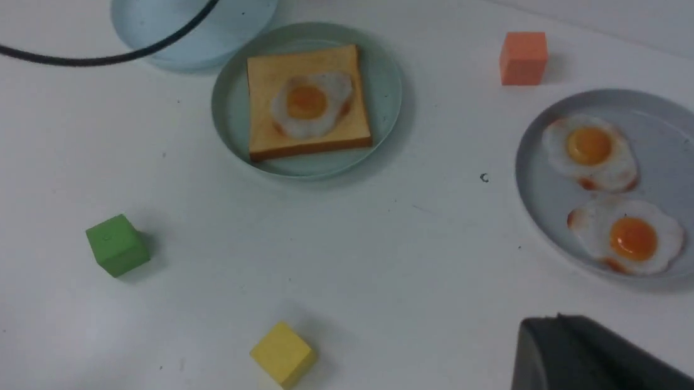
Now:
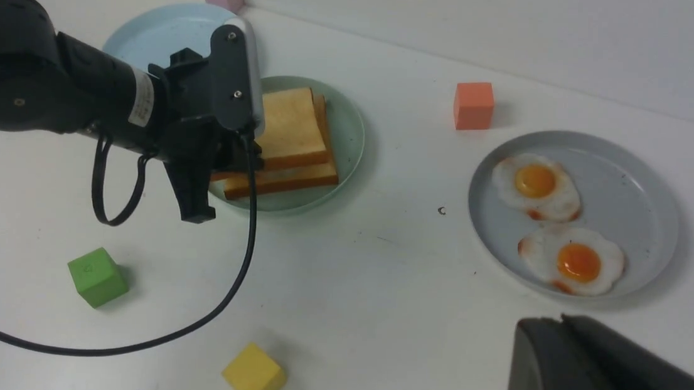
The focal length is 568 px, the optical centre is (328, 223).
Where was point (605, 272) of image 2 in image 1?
[661, 250]
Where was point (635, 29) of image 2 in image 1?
out of view
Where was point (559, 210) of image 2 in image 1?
[614, 180]
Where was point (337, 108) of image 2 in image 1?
[371, 59]
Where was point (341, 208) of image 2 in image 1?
[375, 173]
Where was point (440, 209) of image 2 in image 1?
[482, 176]
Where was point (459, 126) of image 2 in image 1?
[506, 81]
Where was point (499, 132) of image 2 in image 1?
[550, 89]
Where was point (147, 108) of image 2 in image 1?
moved
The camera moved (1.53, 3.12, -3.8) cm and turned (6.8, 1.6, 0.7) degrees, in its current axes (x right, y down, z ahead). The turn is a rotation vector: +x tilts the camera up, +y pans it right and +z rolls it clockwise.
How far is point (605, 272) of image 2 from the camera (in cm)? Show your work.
In image 1: (661, 250)
Lens distortion: small
Without the rotation = (661, 250) rotated by (-6.8, -1.6, -0.7) degrees = (645, 313)
Shift in y = 313 - 272 = 41 px
Pixels from centre = 313 - 223 = 90 px
Depth = (focal length * move down - pixels from centre * move ahead) / shift = (568 * 3.12 - 90 * (-3.8)) / 41 = (1772.16 - (-342)) / 41 = 2114.16 / 41 = 51.6 cm
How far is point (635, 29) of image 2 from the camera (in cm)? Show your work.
In image 1: out of view, so can't triangulate
Depth: about 54.7 cm
